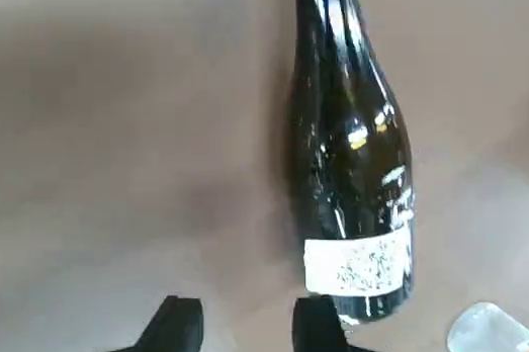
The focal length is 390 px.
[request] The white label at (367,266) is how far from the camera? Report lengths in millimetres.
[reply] 255 mm
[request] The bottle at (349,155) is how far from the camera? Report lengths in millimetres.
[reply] 227 mm
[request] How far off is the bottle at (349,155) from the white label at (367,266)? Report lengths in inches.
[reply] 3.0 in
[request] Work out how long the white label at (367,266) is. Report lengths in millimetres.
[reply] 74 mm
